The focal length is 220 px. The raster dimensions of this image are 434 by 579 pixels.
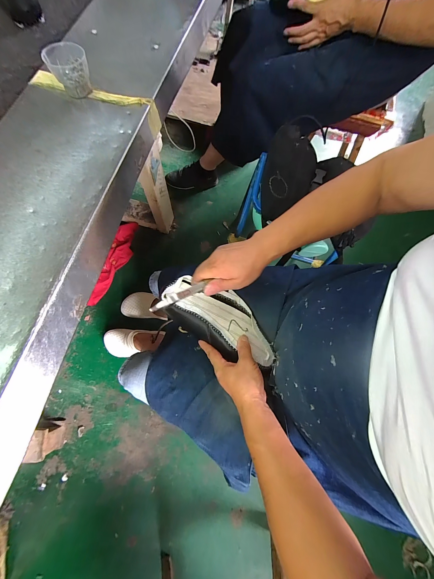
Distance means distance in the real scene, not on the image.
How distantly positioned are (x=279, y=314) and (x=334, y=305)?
151 mm

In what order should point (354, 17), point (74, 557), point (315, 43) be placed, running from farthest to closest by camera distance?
point (74, 557) > point (315, 43) > point (354, 17)

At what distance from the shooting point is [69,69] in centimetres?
37.0

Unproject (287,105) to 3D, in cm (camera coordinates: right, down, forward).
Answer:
(23.7, -61.7, 74.7)

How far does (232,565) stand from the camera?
77.4cm

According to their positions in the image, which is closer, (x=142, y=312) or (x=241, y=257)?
(x=241, y=257)

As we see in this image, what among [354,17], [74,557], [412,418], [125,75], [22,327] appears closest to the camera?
[412,418]

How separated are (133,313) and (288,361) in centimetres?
75.3

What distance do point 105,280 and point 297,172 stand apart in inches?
35.03

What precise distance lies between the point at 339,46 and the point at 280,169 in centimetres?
43.5

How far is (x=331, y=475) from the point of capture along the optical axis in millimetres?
342

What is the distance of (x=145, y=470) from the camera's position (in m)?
0.82

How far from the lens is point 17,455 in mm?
273

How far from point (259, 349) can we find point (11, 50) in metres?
0.84

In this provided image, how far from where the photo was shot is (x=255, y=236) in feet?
1.19

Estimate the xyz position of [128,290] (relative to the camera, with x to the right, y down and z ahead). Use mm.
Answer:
(-414, 6, 1037)

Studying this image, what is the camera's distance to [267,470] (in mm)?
286

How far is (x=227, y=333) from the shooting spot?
0.42m

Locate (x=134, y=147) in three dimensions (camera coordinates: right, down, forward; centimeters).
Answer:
(-14.2, -24.4, 38.3)

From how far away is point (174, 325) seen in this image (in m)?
0.53

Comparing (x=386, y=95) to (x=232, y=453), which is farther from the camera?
(x=386, y=95)

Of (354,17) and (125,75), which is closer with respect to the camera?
(125,75)

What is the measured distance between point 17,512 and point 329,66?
178.9 centimetres
